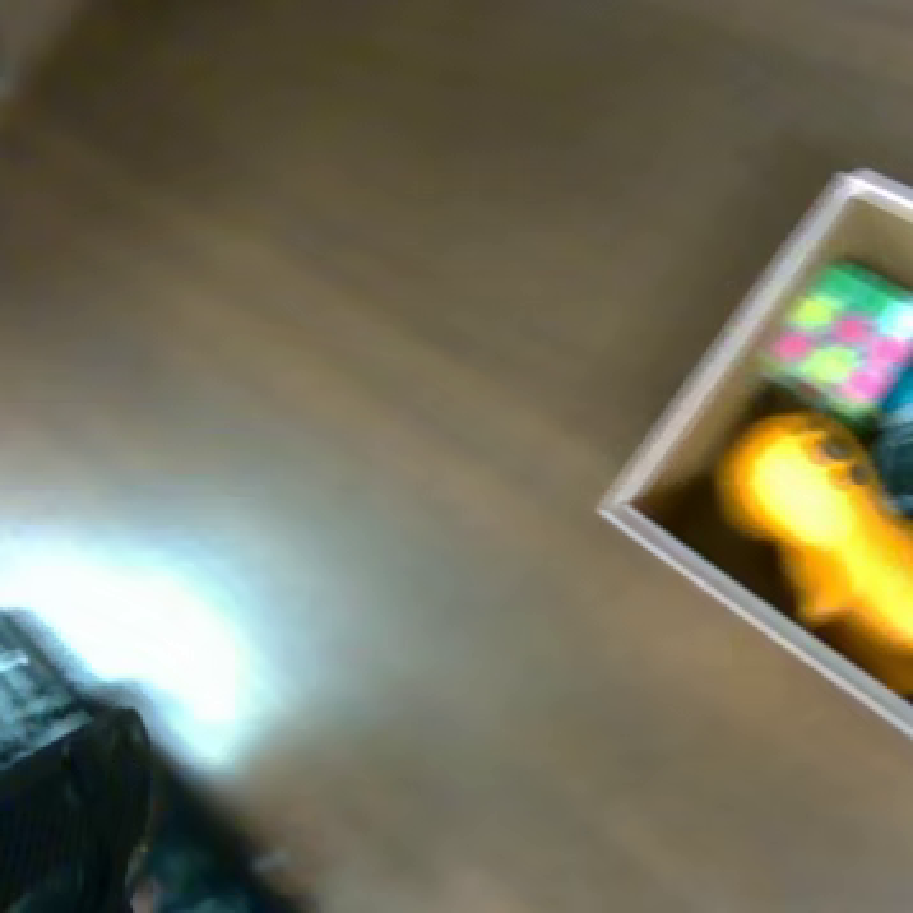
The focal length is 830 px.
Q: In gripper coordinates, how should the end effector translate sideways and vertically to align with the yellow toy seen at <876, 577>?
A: The gripper should go 136 millimetres to the right and 124 millimetres down.
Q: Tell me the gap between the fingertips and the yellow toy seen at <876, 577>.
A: 292 millimetres, roughly.
